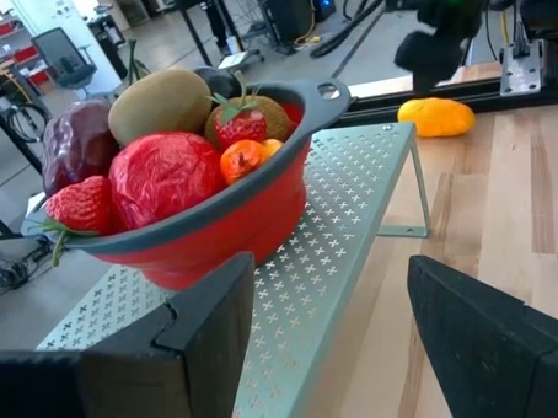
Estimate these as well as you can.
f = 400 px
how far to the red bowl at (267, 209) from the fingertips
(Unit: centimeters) 13.5 cm
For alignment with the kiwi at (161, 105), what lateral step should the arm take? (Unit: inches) left: 3.8 in
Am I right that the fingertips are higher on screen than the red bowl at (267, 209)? no
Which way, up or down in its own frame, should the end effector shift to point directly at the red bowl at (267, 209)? down
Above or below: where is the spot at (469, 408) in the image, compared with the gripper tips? below
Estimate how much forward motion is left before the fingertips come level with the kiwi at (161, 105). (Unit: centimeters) 15.9 cm
